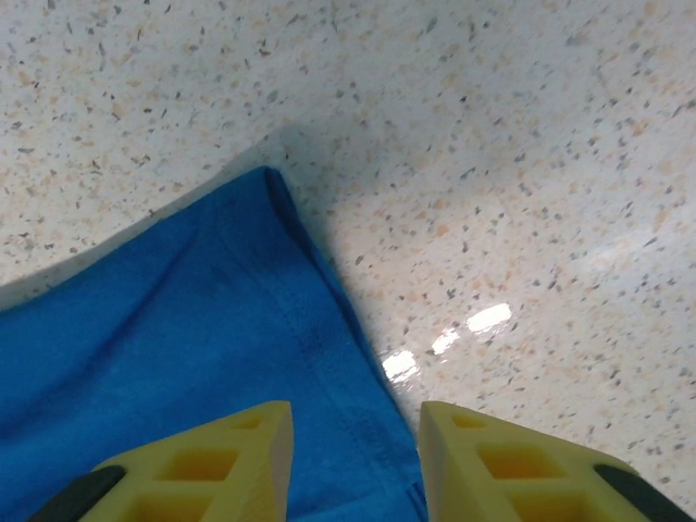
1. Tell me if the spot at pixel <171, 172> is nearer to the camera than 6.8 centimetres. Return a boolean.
False
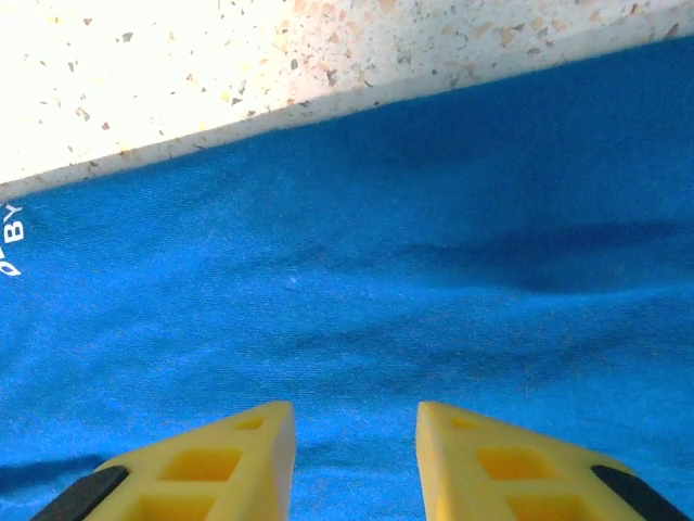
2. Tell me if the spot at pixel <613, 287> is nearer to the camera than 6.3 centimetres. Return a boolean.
False
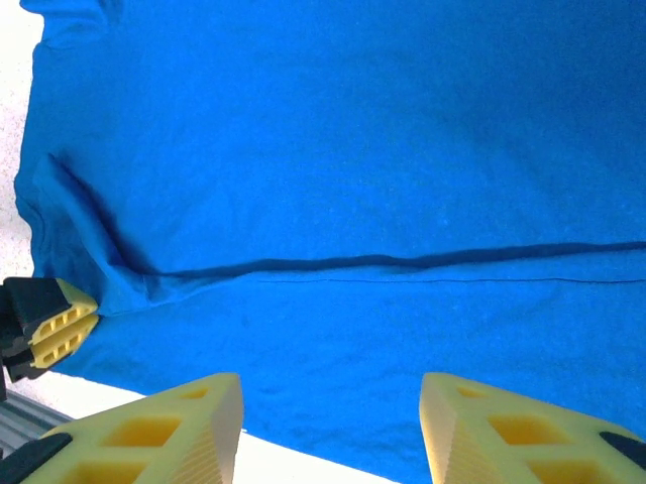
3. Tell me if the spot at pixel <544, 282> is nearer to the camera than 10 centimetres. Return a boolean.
False
